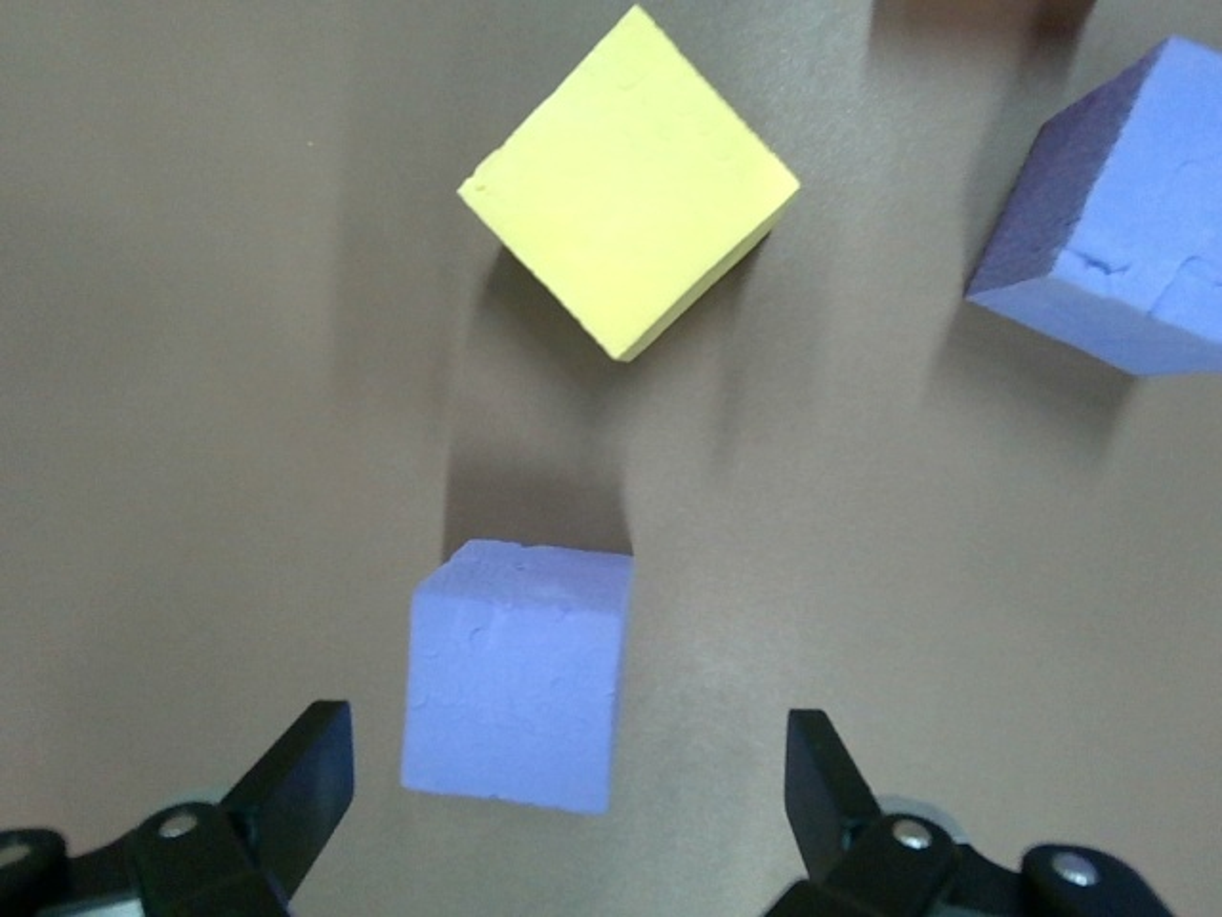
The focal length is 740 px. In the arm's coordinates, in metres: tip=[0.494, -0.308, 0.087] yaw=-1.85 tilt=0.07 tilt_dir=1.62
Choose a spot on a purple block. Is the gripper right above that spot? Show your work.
Purple block: at (522, 675)
Spot straight below the gripper: (588, 681)
Gap right in the picture: about -0.018 m
Gap up in the picture: about 0.001 m
Picture right, in the arm's axes = (cos(yaw), sin(yaw)) = (cos(-1.85), sin(-1.85)) = (-0.276, -0.961)
Picture up, in the arm's axes = (-sin(yaw), cos(yaw)) = (0.961, -0.276)
Move = gap right * picture right + gap up * picture up = -0.018 * (-0.276, -0.961) + 0.001 * (0.961, -0.276) = (0.006, 0.017) m
Target = tip + move = (0.494, -0.308) + (0.006, 0.017) = (0.500, -0.291) m
Length of the move = sqrt(0.006^2 + 0.017^2) = 0.018 m
Lined up (within 0.02 m)? 0.018 < 0.02, so yes
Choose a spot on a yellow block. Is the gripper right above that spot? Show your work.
Yellow block: at (631, 182)
Spot straight below the gripper: (588, 681)
Gap right in the picture: about 0.013 m
Gap up in the picture: about 0.130 m
Picture right, in the arm's axes = (cos(yaw), sin(yaw)) = (cos(-1.85), sin(-1.85)) = (-0.276, -0.961)
Picture up, in the arm's axes = (-sin(yaw), cos(yaw)) = (0.961, -0.276)
Move = gap right * picture right + gap up * picture up = 0.013 * (-0.276, -0.961) + 0.130 * (0.961, -0.276) = (0.121, -0.048) m
Target = tip + move = (0.494, -0.308) + (0.121, -0.048) = (0.615, -0.356) m
Length of the move = sqrt(0.121^2 + (-0.048)^2) = 0.130 m
Lined up (within 0.02 m)? 0.130 >= 0.02, so no
